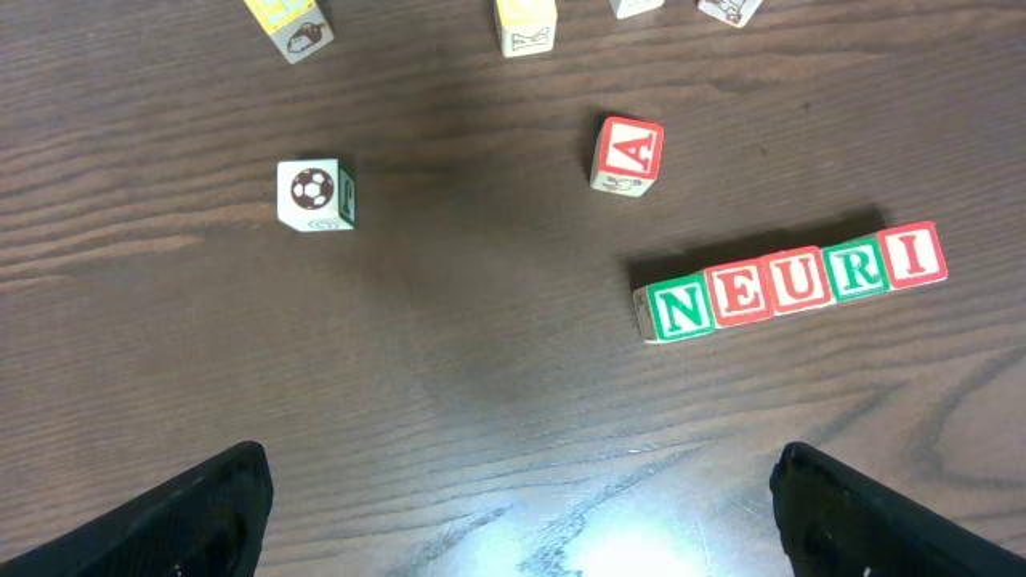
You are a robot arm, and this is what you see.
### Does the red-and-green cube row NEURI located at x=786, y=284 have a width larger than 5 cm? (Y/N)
N

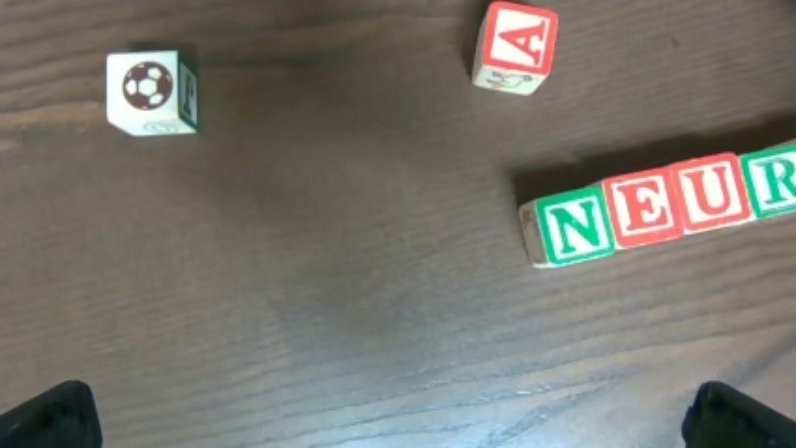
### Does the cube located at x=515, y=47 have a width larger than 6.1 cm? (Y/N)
N

